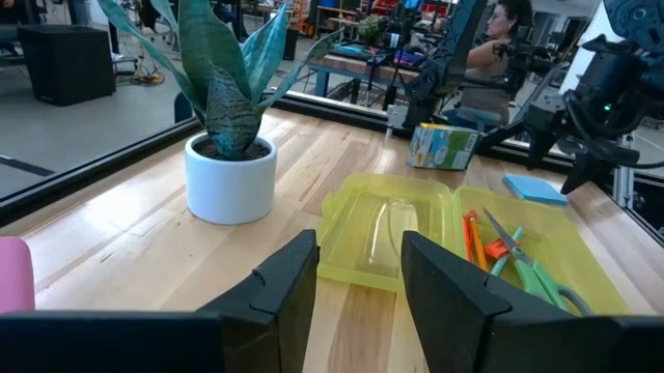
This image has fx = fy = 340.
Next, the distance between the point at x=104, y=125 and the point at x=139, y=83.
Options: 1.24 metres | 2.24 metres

1.24 metres

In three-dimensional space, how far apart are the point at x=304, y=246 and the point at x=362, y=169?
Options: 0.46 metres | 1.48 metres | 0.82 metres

0.46 metres

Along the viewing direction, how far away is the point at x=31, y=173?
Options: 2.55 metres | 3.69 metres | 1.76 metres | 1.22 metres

1.76 metres

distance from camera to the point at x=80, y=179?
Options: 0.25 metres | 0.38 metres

0.38 metres

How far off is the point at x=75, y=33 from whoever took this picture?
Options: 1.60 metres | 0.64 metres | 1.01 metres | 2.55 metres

2.55 metres

